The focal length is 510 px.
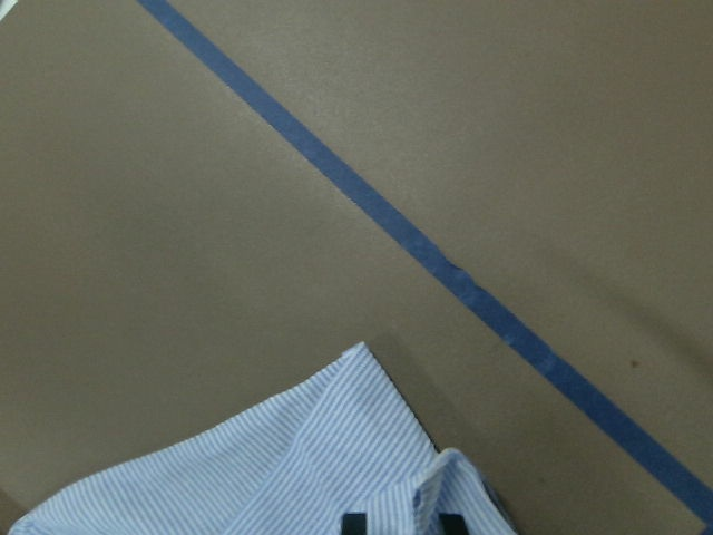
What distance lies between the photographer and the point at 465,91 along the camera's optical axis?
220 millimetres

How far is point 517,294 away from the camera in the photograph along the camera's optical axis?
0.20 meters

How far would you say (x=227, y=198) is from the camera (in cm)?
23.6

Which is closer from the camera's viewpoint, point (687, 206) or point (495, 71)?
point (687, 206)

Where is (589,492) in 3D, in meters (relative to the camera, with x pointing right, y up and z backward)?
(0.084, -0.082, -0.186)

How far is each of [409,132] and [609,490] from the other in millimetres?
159

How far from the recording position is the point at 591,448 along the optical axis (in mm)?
188

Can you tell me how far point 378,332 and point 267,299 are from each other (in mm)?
50

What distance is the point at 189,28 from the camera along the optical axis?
256mm

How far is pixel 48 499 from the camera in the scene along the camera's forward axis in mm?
227

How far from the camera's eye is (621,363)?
190 millimetres

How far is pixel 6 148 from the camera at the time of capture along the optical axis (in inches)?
10.60

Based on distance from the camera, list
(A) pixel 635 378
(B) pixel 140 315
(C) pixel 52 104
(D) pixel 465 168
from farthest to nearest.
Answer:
(C) pixel 52 104
(B) pixel 140 315
(D) pixel 465 168
(A) pixel 635 378

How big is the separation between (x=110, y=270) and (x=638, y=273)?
0.23 meters

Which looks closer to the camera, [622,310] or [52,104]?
[622,310]

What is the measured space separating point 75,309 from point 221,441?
3.93 inches

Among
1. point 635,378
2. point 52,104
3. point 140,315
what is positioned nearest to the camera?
point 635,378

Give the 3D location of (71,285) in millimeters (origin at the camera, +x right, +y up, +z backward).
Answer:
(-137, -10, -247)

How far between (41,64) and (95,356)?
16.0 centimetres

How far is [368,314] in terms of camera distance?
0.21m

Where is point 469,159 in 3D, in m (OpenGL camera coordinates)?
(0.047, 0.044, -0.215)

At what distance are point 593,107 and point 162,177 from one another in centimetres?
19.3
